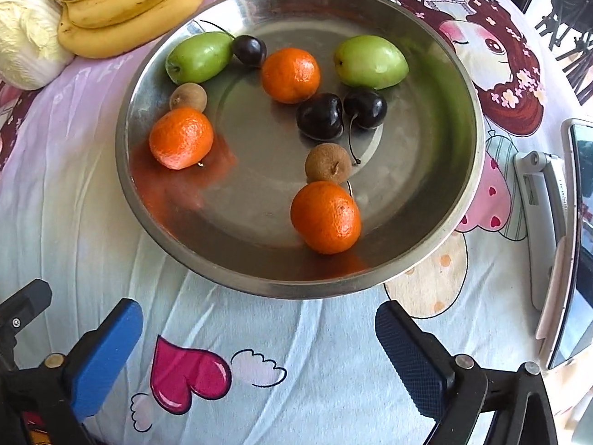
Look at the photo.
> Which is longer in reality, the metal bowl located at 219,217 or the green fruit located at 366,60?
metal bowl
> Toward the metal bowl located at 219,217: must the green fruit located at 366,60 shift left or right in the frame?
left
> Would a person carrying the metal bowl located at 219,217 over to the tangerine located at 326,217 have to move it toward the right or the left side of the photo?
right
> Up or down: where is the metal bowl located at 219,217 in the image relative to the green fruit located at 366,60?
down
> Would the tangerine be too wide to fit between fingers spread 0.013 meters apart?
yes
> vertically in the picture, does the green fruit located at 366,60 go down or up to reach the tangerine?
down
